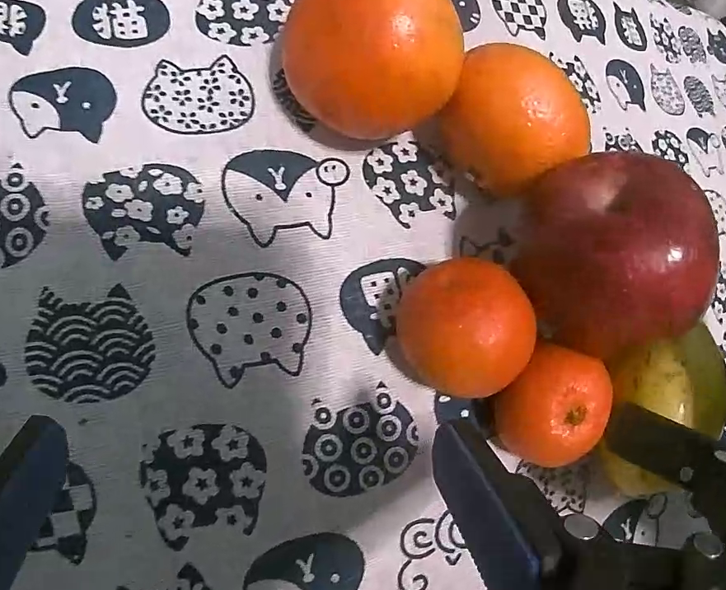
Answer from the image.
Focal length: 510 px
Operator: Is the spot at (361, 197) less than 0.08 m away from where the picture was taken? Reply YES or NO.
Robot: NO
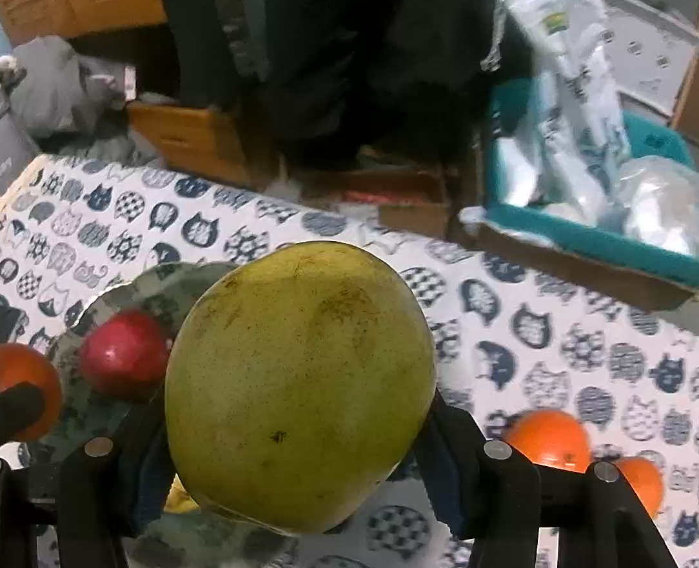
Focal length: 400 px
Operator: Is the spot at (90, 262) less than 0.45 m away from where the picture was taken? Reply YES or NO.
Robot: YES
